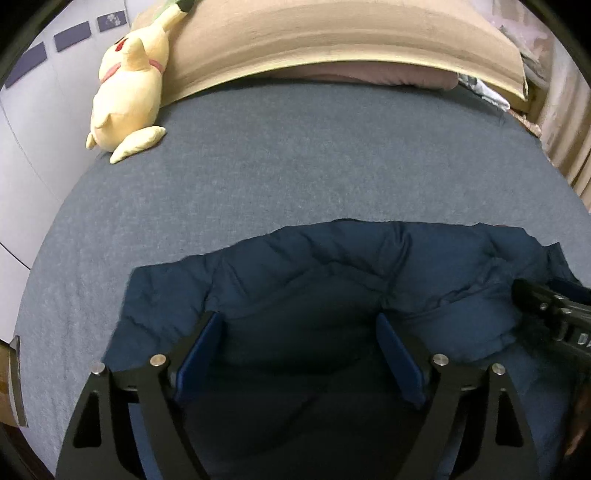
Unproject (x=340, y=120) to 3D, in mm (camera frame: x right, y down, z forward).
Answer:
(74, -208, 310)

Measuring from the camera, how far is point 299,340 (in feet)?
0.36

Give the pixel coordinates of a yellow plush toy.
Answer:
[127,92]

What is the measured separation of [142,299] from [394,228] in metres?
0.18

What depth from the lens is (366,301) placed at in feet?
0.38

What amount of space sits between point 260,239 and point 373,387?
0.11 m

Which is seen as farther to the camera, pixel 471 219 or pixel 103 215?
pixel 103 215

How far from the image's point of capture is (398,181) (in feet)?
0.76

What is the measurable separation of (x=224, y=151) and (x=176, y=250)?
15.8 centimetres

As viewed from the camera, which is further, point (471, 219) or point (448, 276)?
point (471, 219)

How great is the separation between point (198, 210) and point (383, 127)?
0.976 ft

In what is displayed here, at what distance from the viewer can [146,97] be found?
0.28 meters

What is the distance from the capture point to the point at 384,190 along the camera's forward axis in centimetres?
22.4

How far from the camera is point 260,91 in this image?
0.40m

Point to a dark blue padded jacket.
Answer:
(332, 273)

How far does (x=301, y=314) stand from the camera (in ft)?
0.38

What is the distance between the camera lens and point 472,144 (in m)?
0.28

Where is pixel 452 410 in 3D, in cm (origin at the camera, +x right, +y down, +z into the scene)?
(4.5, 4.5, 4.0)

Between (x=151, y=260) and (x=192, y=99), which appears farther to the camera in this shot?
(x=192, y=99)

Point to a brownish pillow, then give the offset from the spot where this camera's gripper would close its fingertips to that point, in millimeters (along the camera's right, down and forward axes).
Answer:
(369,76), offset (188, -469, 280)

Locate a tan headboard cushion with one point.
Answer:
[332,41]

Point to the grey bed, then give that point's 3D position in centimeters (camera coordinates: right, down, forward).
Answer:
[296,166], at (0.3, -9.9, 24.8)
